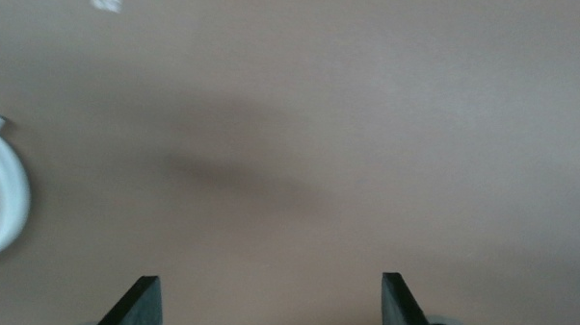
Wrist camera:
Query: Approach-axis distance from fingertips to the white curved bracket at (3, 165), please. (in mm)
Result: Looks like 207 millimetres.
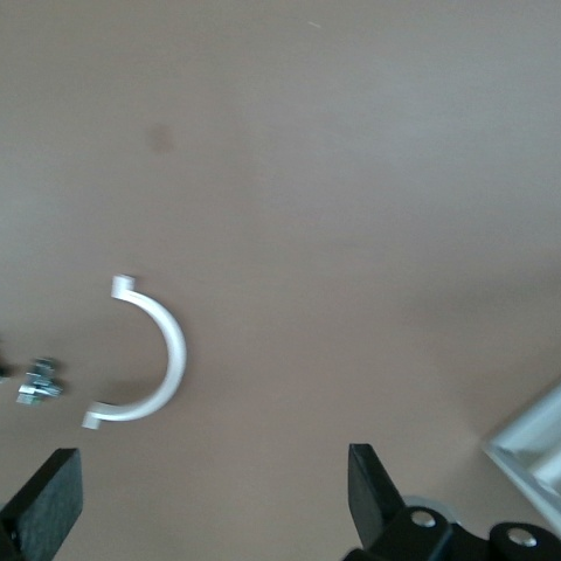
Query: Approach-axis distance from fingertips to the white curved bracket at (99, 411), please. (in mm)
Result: Looks like 387 millimetres.
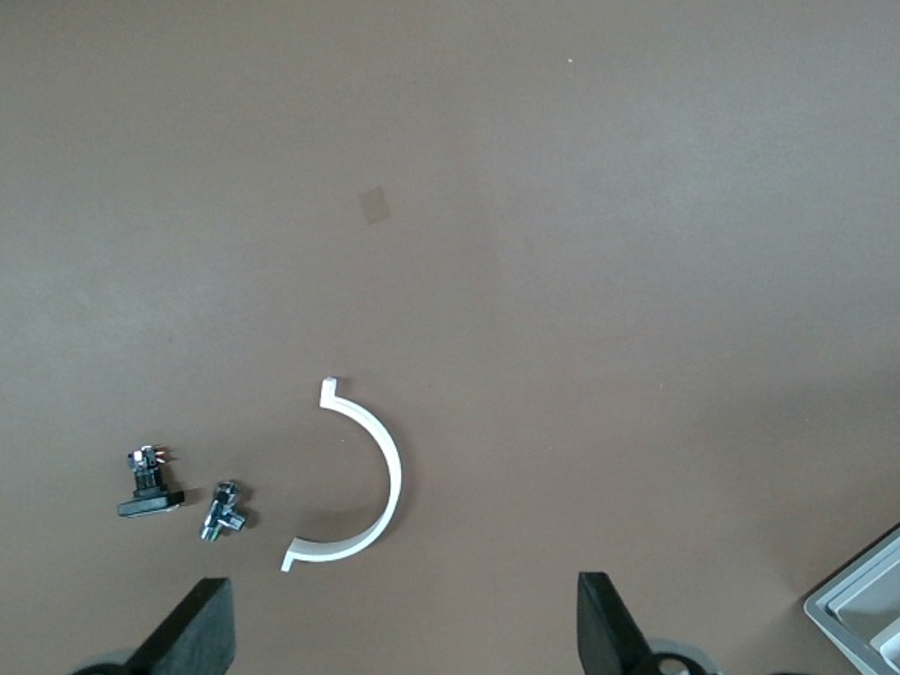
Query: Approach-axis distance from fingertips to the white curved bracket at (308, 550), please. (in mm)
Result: Looks like 394 millimetres.
